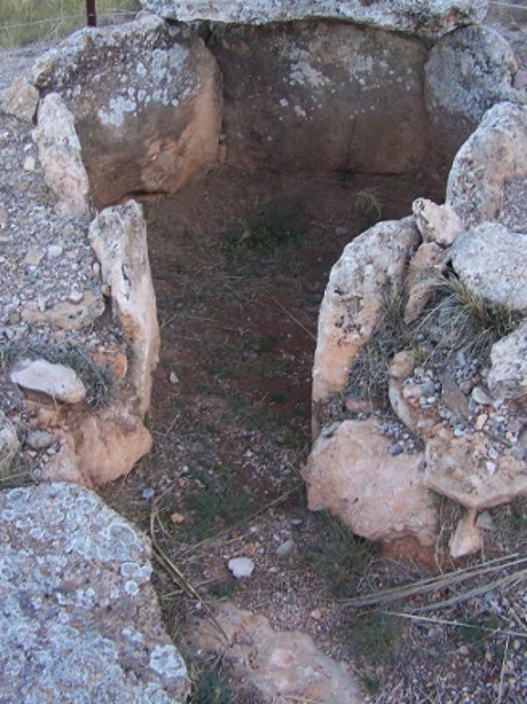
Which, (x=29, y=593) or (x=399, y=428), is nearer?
(x=29, y=593)

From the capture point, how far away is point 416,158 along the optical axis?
4726 mm

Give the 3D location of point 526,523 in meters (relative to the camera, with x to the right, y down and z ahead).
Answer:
(0.74, 0.48, 2.66)

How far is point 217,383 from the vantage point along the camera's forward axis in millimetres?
3811

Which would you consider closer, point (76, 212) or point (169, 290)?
point (76, 212)

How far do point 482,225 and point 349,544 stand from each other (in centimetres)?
113

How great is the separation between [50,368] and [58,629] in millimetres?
945

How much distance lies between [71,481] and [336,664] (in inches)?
37.1

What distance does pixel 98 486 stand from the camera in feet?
10.2

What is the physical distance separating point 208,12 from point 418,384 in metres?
2.08

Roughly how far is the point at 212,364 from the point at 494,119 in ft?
4.92

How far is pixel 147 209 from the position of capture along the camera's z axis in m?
4.68

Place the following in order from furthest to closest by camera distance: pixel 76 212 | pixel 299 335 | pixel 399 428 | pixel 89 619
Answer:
pixel 299 335, pixel 76 212, pixel 399 428, pixel 89 619

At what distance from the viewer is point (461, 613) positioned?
2638 mm

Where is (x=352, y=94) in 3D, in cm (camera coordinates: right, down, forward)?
(45, -129, 463)

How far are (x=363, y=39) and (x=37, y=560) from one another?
10.2 ft

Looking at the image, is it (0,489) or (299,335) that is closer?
(0,489)

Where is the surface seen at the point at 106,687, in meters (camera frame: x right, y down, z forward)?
(-0.36, 0.76, 2.18)

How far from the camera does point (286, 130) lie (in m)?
4.87

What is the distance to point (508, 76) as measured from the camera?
4.07 metres

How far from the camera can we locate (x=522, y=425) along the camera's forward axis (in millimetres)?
2763

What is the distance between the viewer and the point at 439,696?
8.18 feet

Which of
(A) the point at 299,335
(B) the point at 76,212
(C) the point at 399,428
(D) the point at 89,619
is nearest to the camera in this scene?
(D) the point at 89,619
